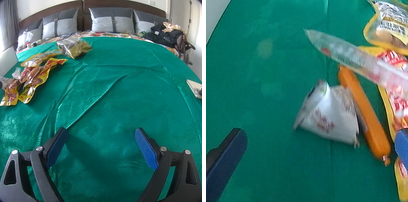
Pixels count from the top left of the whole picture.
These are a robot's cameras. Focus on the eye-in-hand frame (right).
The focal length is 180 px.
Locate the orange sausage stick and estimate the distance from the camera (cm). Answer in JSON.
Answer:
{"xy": [363, 110], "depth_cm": 14.5}

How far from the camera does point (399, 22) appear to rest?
0.17 metres

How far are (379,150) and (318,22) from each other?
17.4 centimetres

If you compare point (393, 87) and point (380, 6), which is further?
point (380, 6)

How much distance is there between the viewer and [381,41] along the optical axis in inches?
6.45

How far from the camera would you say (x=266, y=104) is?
0.542 ft

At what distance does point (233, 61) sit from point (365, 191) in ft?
0.63

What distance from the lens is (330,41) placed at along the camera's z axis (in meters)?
0.17

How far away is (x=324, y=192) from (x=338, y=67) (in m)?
0.12

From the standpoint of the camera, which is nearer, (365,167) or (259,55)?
(365,167)

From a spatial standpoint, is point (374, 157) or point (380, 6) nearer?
point (374, 157)

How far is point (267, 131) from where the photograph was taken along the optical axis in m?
0.15

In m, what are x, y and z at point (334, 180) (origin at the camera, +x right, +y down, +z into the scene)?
(0.021, 0.066, 0.134)

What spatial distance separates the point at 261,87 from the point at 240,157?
8.5 cm

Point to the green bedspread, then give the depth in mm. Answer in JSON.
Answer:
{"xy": [275, 53], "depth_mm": 193}

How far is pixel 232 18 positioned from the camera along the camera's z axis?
22.6cm

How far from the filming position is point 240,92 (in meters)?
0.17

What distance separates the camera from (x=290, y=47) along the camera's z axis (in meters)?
0.20

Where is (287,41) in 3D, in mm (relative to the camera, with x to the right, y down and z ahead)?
(-24, -70, 201)
